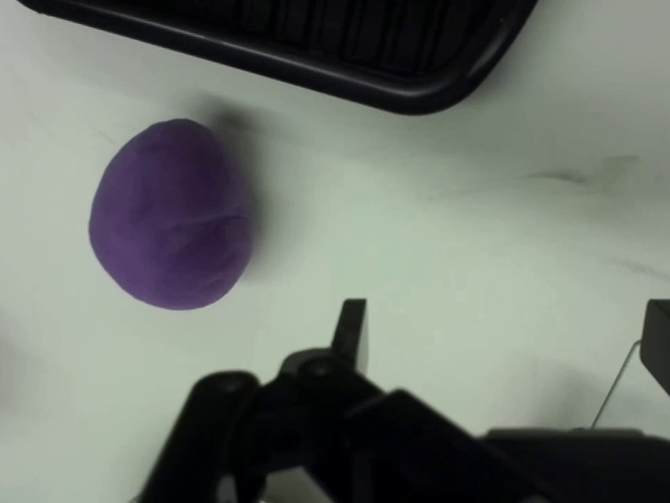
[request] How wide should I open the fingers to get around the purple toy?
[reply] Around 7.0 cm, I'd say.
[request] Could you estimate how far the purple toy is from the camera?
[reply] 20.7 cm.
